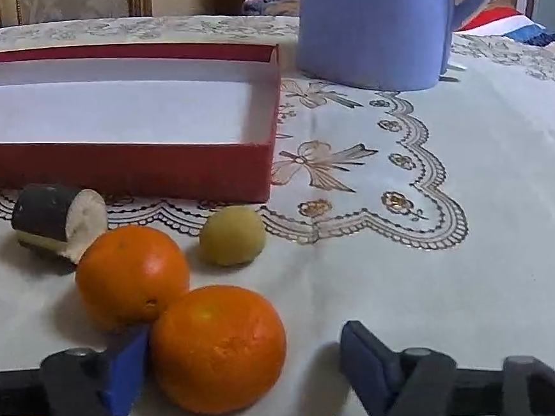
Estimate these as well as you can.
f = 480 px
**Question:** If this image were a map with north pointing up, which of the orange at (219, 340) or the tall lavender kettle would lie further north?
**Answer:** the tall lavender kettle

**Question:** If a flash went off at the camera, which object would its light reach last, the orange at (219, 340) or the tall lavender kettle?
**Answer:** the tall lavender kettle

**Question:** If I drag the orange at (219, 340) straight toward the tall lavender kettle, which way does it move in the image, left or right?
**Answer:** right

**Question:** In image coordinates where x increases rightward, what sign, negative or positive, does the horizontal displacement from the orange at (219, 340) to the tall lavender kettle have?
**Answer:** positive

